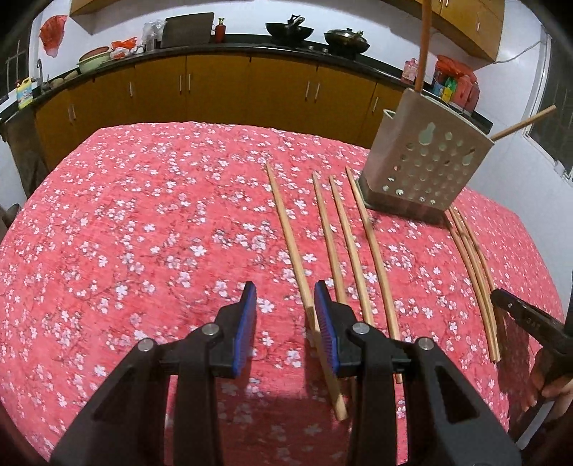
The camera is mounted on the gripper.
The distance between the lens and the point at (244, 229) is 19.2 cm.
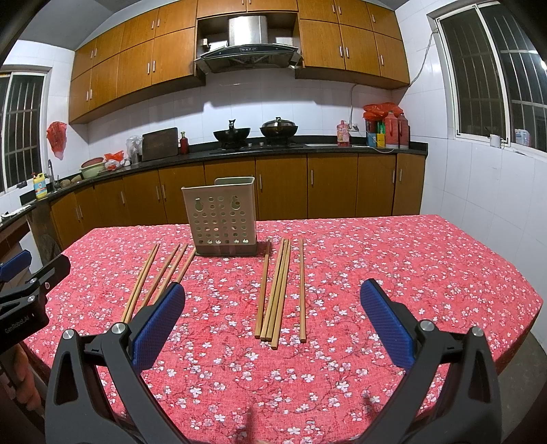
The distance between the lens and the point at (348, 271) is 34.4 cm.
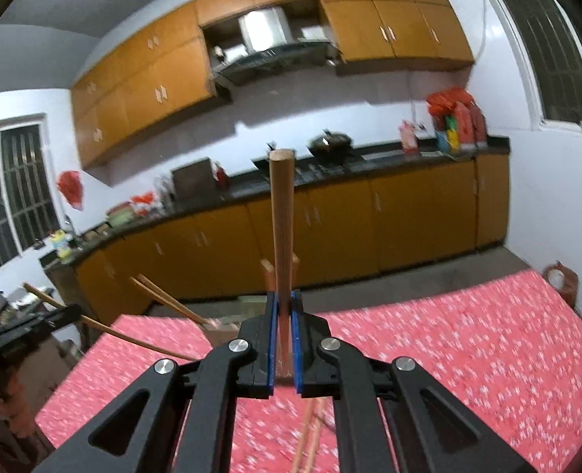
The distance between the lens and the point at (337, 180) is 137.0 cm.
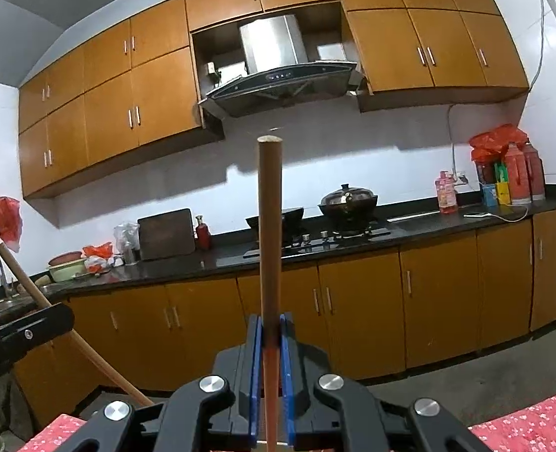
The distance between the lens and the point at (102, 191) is 211.8 cm.
